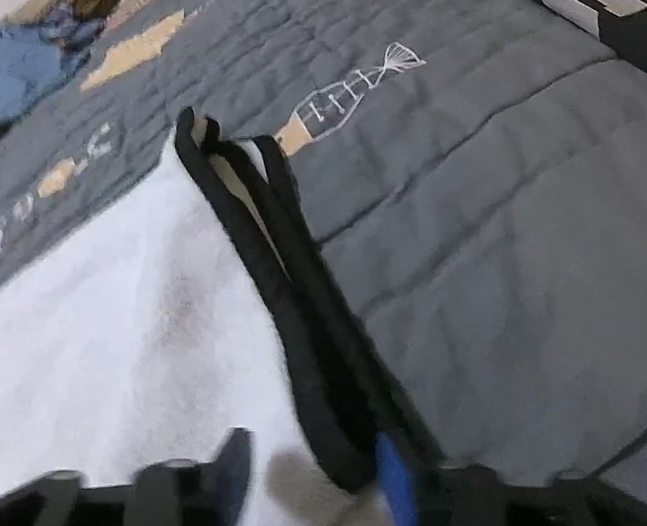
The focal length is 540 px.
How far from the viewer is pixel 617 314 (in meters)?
0.172

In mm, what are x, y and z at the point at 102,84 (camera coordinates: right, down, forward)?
(-350, -292, 783)

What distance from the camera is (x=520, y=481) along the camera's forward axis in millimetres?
157

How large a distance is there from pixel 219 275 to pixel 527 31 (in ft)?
0.822

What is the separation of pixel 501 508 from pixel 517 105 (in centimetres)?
23.4

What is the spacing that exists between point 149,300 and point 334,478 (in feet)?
0.452

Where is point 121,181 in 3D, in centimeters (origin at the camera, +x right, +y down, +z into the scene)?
(-18.1, -7.6, 46.4)

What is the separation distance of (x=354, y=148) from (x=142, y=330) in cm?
15.4

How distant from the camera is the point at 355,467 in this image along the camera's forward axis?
0.494 ft

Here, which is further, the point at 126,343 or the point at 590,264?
the point at 126,343

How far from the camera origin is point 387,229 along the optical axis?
0.249m

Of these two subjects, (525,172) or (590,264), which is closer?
(590,264)

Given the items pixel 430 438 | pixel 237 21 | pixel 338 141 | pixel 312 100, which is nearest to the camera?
pixel 430 438

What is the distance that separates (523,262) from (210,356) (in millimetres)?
129

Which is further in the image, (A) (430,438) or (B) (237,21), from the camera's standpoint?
(B) (237,21)

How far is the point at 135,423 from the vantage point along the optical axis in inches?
8.24

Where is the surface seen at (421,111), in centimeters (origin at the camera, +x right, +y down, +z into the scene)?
(5.5, -8.6, 29.7)

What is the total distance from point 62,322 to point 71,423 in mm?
78

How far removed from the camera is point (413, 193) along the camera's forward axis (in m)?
0.256

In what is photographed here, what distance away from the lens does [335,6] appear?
1.585ft

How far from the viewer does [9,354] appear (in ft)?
0.979

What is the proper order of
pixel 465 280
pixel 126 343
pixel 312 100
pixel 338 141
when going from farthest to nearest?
pixel 312 100 > pixel 338 141 > pixel 126 343 > pixel 465 280

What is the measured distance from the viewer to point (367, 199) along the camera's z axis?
0.886 ft
